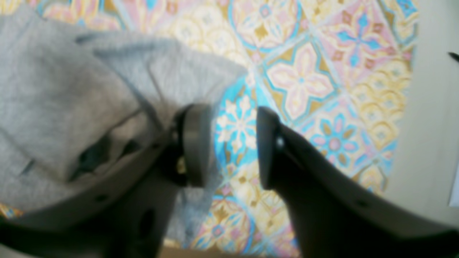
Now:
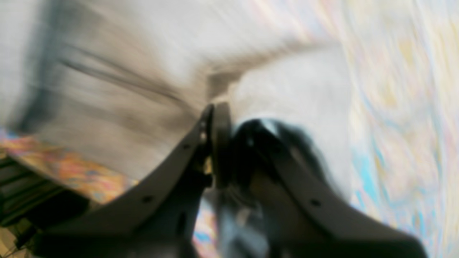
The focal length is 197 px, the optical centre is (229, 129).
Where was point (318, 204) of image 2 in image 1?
on the gripper
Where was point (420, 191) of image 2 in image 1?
[327, 109]
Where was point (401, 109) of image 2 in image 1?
[279, 38]
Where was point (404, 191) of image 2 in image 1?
[313, 114]
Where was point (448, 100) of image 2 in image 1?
[318, 18]
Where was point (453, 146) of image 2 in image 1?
[339, 58]
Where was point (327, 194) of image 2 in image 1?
on the gripper
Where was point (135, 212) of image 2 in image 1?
on the gripper
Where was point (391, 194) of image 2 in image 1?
[302, 120]
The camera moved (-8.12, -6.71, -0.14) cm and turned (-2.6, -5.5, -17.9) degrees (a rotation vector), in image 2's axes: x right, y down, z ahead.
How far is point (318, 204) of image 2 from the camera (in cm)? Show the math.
Match in image 1: it moves with the camera, so can't triangulate
Estimated depth ≈ 5.7 cm
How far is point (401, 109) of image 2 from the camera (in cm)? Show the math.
Match in image 1: (279, 38)
Lens distortion: small
Corrected for the turn = (279, 38) rotated by (2.6, 5.5, 17.9) degrees = (330, 48)
Parallax in x = 330 - 401 = -71 px
Pixels from centre = 330 - 229 = 101 px
Depth = (focal length * move right - pixels from centre * move ahead) / parallax = (197 * (-8.12) - 101 * (-0.14)) / (-71) = (-1599.64 - (-14.14)) / (-71) = -1585.5 / (-71) = 22.3 cm
